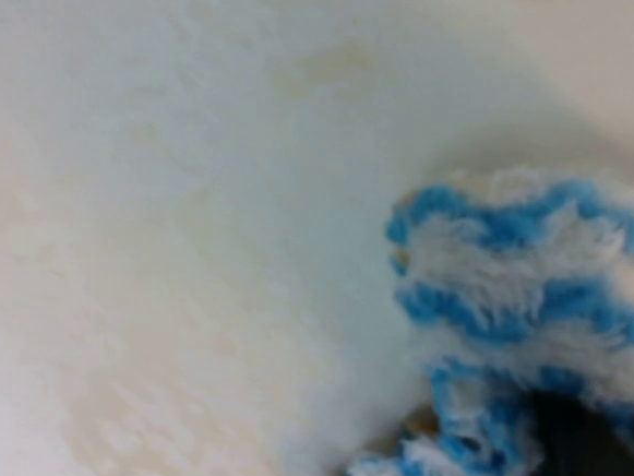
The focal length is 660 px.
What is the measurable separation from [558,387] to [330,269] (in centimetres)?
4.3

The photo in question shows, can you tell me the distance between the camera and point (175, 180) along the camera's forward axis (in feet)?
0.387

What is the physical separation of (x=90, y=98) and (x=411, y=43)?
56 millimetres

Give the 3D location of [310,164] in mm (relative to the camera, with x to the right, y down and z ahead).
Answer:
(-1, -13, 118)

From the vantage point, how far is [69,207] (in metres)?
0.119

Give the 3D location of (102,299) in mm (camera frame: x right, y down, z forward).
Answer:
(-40, 11, 122)

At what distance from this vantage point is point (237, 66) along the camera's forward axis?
11.4 centimetres

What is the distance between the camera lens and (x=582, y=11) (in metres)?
0.114

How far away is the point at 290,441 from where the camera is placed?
5.05 inches

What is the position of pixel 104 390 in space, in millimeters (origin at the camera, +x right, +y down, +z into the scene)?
(-40, 29, 125)

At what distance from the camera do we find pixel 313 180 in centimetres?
11.8

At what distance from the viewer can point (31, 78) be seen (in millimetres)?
114

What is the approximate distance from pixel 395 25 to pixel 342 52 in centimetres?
1.0

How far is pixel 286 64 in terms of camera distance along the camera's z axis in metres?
0.115

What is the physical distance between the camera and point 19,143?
4.58 inches

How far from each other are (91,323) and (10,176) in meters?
0.030

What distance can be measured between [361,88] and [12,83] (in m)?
0.060

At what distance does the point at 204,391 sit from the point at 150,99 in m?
0.055
